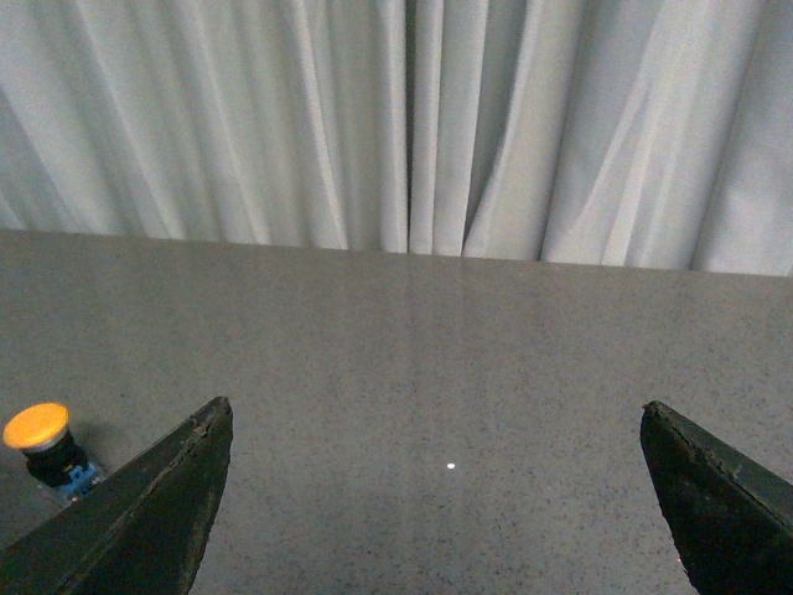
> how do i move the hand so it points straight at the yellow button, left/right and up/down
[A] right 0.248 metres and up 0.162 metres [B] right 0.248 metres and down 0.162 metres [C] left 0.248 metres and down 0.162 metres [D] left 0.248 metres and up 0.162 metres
C
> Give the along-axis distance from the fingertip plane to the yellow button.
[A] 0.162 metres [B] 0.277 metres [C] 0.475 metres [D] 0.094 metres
A
